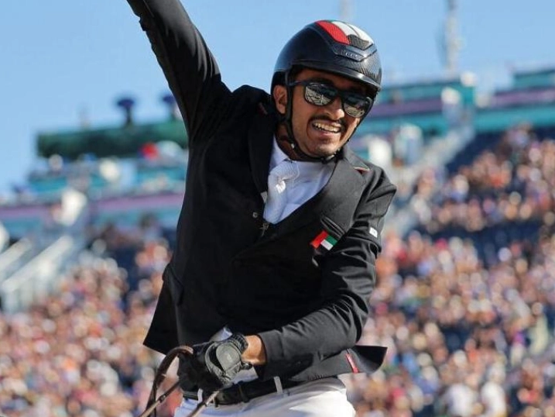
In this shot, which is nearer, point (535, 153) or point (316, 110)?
point (316, 110)

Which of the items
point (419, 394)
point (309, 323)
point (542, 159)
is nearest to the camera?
point (309, 323)

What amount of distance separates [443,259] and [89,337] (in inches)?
245

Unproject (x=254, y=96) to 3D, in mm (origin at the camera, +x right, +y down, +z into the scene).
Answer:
(-74, -355, 4942)

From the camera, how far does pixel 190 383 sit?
4617mm

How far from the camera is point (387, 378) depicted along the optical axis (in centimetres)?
2080

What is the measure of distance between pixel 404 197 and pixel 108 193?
9.65 meters

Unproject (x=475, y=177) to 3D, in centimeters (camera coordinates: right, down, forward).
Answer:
(384, -61, 3040)

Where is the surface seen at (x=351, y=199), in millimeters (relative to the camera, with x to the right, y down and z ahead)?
(223, -27, 4743)

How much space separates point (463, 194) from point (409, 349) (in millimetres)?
8827

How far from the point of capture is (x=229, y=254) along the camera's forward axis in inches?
184

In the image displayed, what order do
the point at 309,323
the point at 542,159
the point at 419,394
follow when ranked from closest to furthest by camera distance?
the point at 309,323
the point at 419,394
the point at 542,159

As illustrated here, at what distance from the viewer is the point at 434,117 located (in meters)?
40.4

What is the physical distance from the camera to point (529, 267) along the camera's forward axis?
2481 cm

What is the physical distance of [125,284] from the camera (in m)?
31.4

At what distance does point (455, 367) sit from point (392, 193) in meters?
15.6

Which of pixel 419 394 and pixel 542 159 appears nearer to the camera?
pixel 419 394

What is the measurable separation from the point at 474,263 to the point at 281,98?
20.7m

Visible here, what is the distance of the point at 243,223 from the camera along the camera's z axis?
4668mm

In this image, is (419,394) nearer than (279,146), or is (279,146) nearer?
(279,146)

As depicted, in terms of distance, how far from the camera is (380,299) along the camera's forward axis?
80.4 ft

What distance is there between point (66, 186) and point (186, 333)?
39.0 meters

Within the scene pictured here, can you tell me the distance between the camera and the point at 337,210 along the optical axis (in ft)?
15.4
